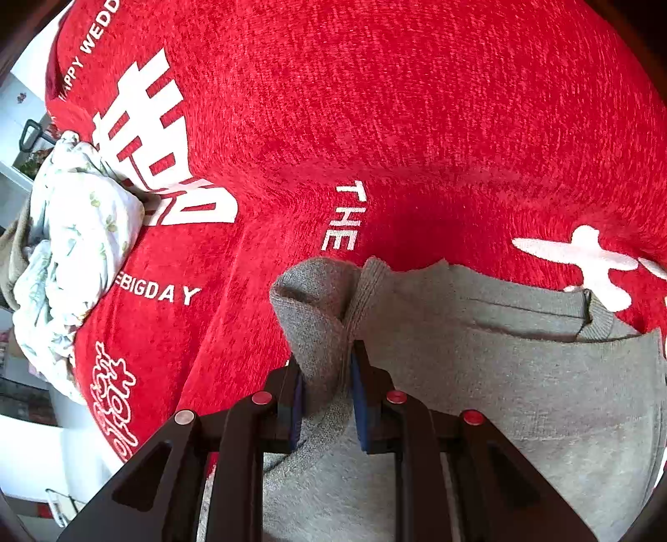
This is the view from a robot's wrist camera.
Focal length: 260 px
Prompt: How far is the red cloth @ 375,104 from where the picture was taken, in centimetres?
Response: 13.2 centimetres

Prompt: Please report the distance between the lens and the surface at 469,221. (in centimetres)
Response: 20.1 centimetres

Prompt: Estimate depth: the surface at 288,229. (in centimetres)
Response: 27.7 centimetres

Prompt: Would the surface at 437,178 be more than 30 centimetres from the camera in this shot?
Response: nope

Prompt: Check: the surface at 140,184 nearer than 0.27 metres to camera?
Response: nope

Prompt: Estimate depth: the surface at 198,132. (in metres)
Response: 0.225 metres

